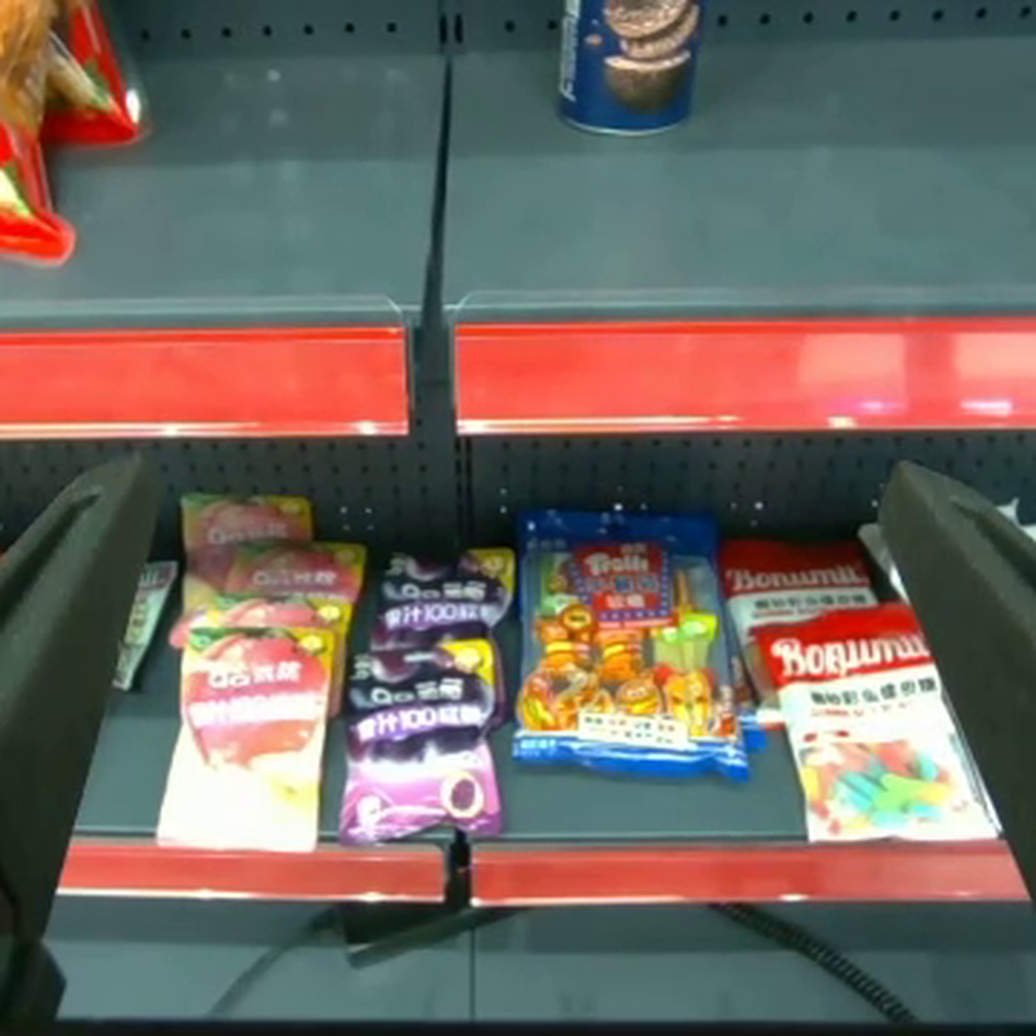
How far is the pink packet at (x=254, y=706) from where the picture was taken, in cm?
66.8 cm
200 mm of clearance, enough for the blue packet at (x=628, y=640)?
yes
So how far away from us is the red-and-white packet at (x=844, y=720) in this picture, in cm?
65.1 cm
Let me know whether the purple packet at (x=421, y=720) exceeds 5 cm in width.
yes
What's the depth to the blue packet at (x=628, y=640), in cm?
69.7 cm
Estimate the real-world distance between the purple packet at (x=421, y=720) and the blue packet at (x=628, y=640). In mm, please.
163 mm
